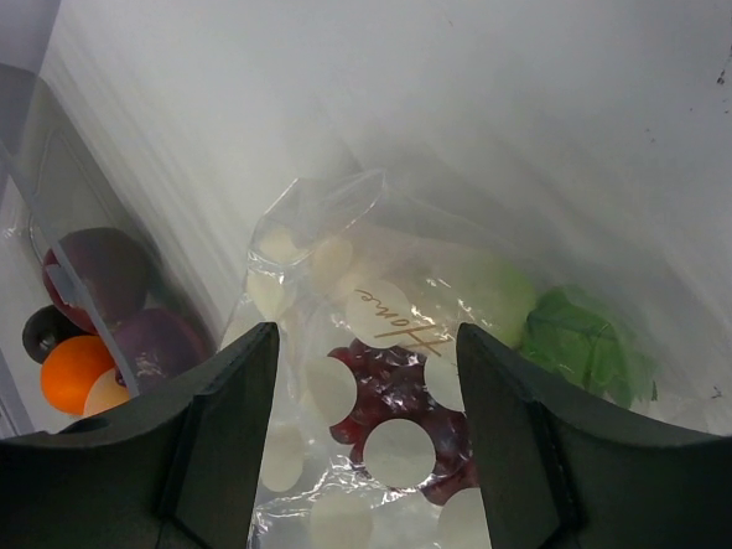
<question>Where along the depth axis is point (167,445), counting from the camera in cm? Number only.</question>
<answer>7.1</answer>
<question>Give me the direct distance from point (353,169) to point (513,363). Answer in cm. Number only.</question>
<answer>19.6</answer>
<question>Depth to point (643,342), please. Answer in cm. Number only.</question>
<answer>20.5</answer>
